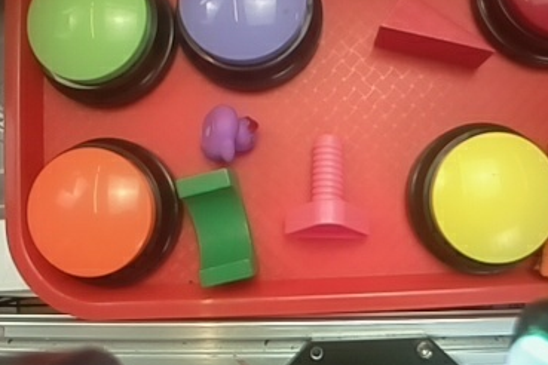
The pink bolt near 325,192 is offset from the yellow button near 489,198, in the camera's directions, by 8.7 cm left, 0.4 cm up and 1.6 cm forward.
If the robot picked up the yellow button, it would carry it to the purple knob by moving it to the left in the frame.
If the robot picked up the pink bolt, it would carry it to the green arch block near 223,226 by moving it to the left in the frame.
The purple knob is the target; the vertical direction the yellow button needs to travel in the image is up.
